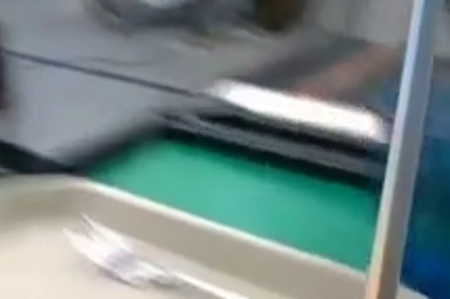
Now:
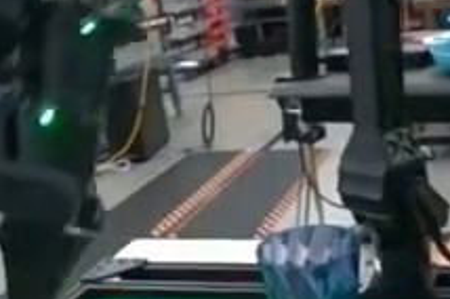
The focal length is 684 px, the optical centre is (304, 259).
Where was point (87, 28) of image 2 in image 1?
out of view
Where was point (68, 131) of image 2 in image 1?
moved
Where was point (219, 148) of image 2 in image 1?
[360, 36]
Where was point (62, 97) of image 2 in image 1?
moved
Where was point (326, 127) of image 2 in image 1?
out of view
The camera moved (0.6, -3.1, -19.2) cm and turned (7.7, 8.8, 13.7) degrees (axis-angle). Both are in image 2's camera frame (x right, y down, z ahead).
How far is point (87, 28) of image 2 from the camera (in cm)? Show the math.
Match in image 1: out of view, so can't triangulate
Depth ≈ 40.7 cm
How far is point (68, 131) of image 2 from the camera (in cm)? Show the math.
Match in image 1: it moved, so can't triangulate
Depth ≈ 40.7 cm
